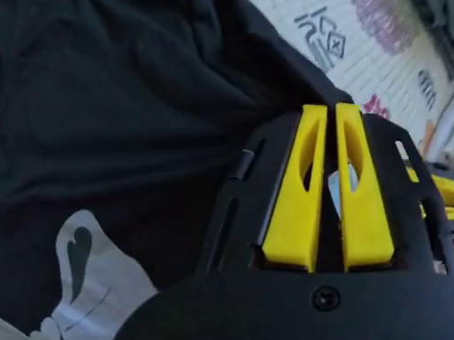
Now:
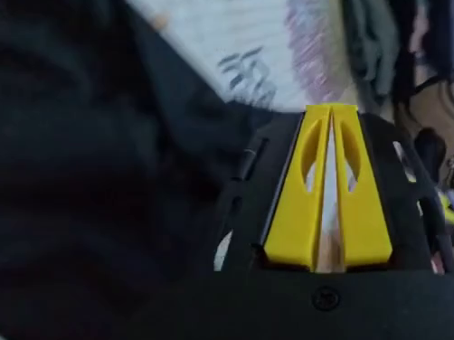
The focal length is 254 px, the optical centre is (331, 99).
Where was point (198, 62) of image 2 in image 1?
[278, 24]
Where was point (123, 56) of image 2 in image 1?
[221, 23]
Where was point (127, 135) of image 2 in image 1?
[232, 73]
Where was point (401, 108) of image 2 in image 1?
out of view
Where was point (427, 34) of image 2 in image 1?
out of view
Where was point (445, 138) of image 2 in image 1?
out of view
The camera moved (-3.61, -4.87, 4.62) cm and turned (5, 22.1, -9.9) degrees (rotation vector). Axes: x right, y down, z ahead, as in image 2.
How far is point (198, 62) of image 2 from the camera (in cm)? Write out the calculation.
In image 1: (278, 24)
Lens distortion: too large to triangulate
Estimated depth ≈ 19.1 cm
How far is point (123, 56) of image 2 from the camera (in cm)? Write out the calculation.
In image 1: (221, 23)
Lens distortion: too large to triangulate
Estimated depth ≈ 12.2 cm
